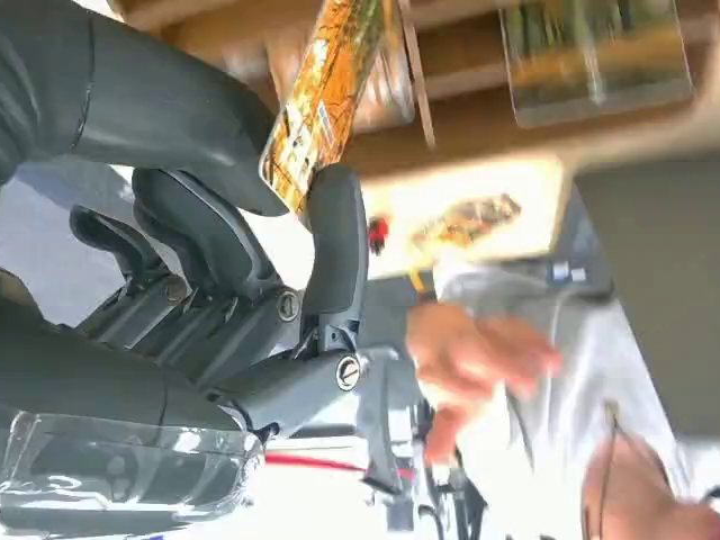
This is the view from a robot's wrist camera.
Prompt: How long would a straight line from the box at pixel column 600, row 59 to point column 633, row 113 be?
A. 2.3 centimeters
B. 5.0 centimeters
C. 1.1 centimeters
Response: A

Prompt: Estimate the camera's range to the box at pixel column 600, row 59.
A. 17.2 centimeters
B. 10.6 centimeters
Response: A

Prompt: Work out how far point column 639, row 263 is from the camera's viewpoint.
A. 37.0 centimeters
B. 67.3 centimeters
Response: A

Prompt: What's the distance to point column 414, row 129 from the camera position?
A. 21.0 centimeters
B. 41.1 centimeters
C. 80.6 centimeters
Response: A

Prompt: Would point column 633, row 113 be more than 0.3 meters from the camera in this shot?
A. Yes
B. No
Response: B

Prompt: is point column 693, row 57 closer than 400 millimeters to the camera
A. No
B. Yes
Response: B

